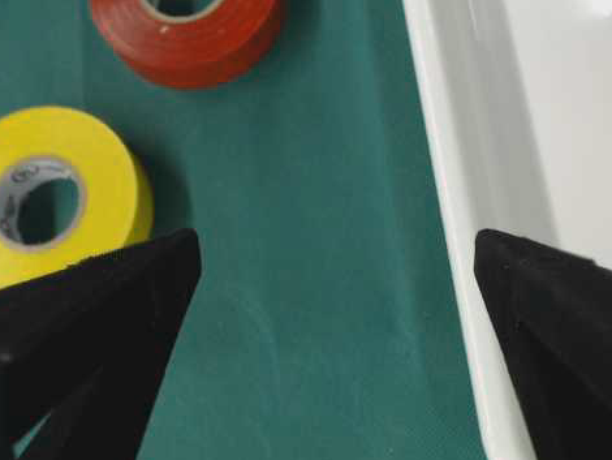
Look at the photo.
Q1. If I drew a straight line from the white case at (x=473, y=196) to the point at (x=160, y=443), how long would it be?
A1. 136 mm.

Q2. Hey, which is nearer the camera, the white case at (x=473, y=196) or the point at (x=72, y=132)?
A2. The white case at (x=473, y=196).

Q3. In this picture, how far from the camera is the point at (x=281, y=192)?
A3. 314 mm.

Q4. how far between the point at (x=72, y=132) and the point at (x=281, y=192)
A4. 79 mm.

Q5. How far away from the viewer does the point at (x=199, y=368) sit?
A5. 300 mm.

